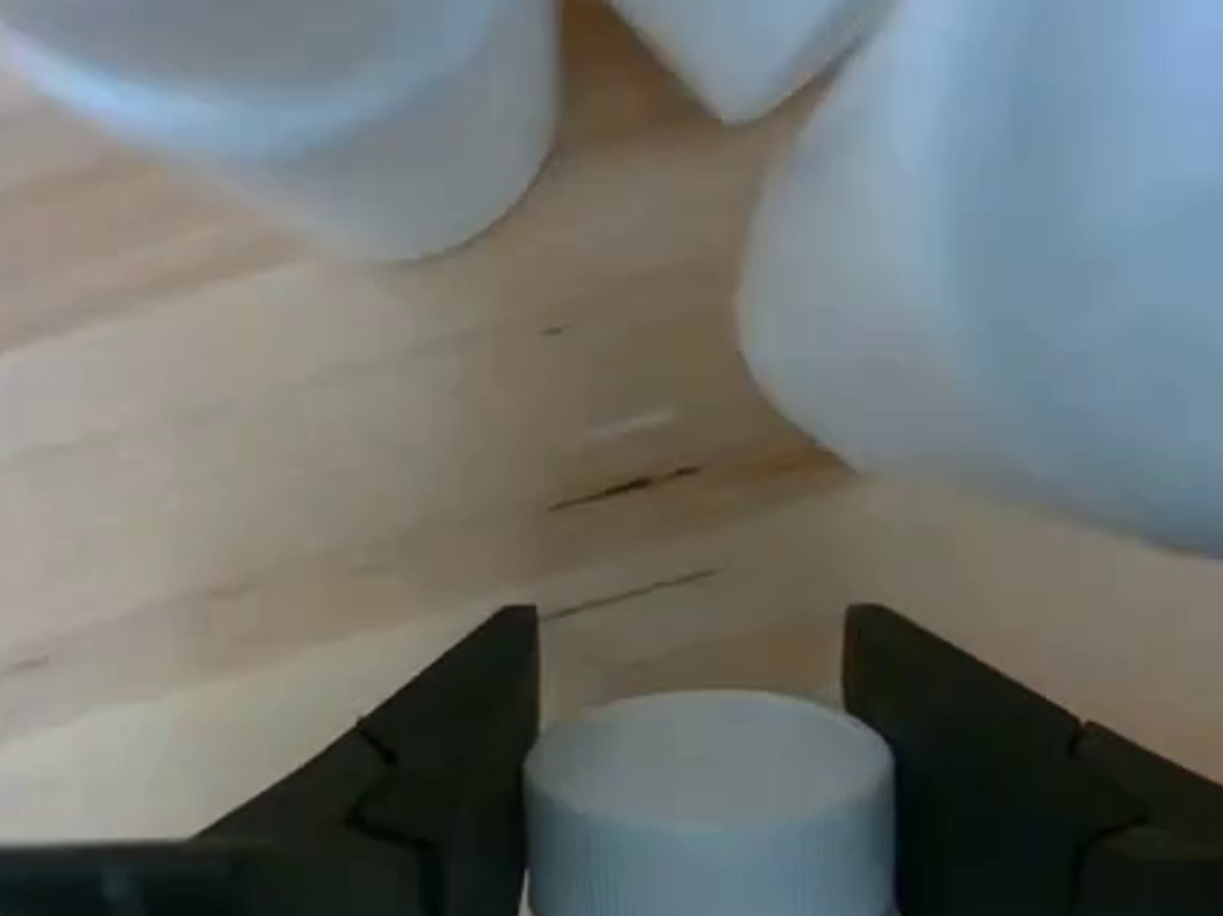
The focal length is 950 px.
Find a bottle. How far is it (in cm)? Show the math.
Location: (711, 821)
Opposite edges: (528, 856), (894, 856)
Span in the image = 894 - 528 = 366 px
Real span ≈ 3.2 cm
Distance = focal length * real span / span in the image = 950 * 3.2 / 366 = 8.3 cm
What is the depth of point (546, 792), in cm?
8.3
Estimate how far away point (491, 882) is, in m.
0.081
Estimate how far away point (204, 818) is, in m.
0.115
